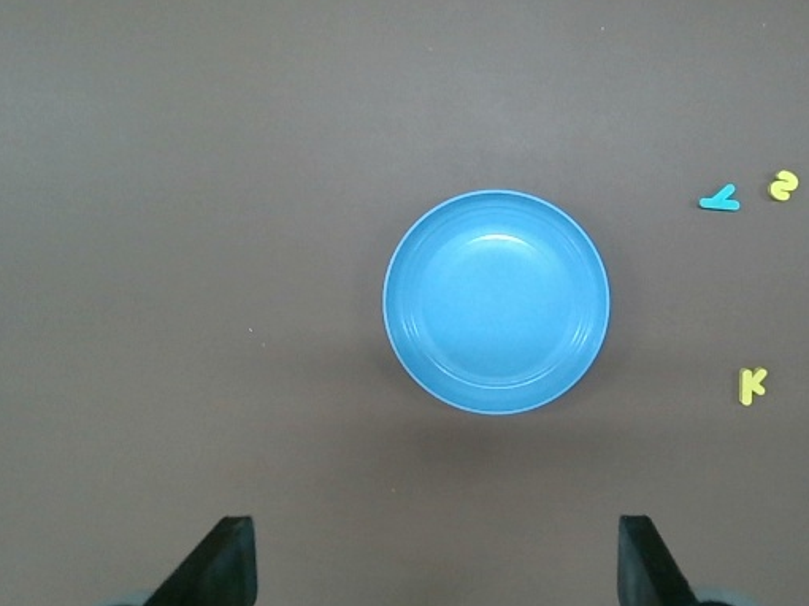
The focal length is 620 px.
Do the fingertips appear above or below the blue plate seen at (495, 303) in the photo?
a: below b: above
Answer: a
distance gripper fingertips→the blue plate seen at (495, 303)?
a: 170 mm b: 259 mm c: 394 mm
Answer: c
